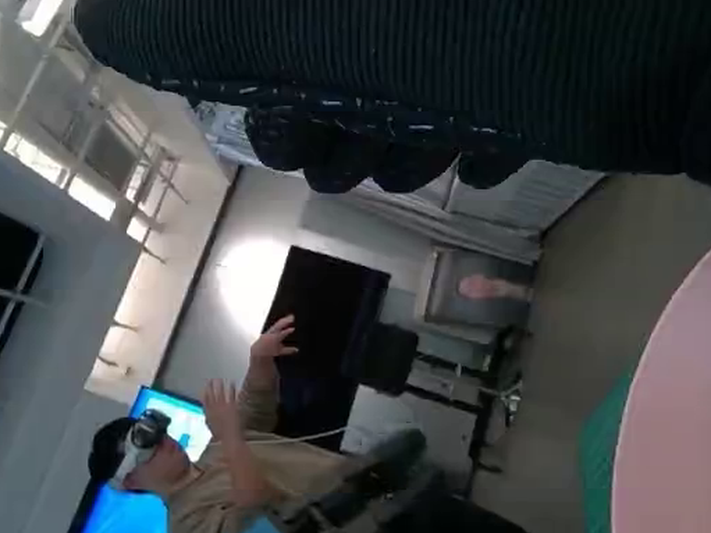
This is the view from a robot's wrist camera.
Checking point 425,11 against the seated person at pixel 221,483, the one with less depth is point 425,11.
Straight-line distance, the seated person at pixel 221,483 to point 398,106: 132.5 centimetres.
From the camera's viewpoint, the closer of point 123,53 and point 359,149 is point 123,53.
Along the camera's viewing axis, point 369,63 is 6.8 centimetres out.
